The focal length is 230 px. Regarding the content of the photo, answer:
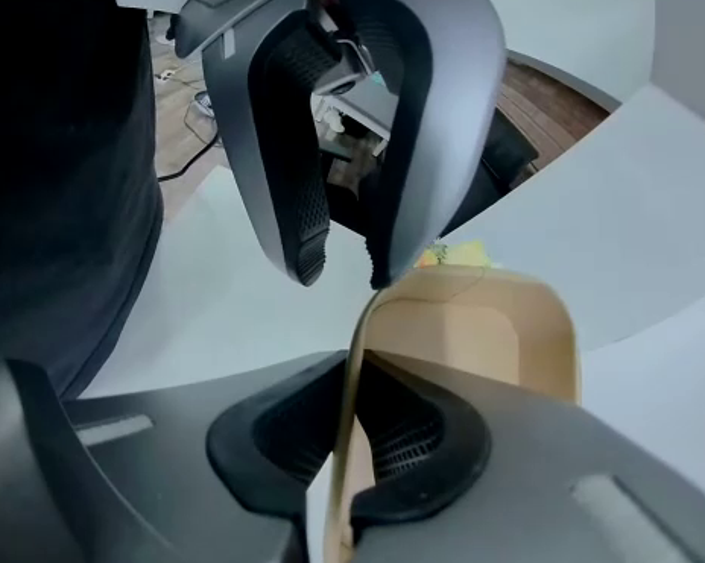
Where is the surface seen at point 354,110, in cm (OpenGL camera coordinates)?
(1.1, 78.8, -87.9)

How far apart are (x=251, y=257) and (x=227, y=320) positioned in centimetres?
11.6

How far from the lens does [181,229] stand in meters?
0.336

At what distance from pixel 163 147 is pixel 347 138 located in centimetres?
147.8

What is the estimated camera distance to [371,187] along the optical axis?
3.343ft

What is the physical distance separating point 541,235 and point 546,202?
8.3cm

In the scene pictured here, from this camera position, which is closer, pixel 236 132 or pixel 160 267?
pixel 236 132

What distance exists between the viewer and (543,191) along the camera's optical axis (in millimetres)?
401

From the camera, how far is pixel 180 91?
1206 mm

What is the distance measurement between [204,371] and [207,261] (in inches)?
6.79

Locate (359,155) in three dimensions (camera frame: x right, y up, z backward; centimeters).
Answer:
(5.9, 105.7, -174.7)

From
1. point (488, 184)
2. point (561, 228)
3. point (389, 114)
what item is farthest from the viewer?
point (389, 114)

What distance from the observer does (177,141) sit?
1.120 metres

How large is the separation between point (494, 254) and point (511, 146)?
1.398ft

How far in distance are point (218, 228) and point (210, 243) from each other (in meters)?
0.032

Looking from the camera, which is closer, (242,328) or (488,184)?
(242,328)

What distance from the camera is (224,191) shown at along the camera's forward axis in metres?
0.387

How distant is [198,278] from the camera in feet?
1.097

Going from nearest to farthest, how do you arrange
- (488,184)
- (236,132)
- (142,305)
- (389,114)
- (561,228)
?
(236,132)
(142,305)
(561,228)
(488,184)
(389,114)

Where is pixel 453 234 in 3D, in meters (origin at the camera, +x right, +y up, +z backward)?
(0.300, 0.133, -0.639)

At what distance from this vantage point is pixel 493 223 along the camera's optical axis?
0.515m

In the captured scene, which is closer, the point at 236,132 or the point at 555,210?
the point at 236,132

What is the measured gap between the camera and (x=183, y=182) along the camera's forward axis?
108.2 centimetres
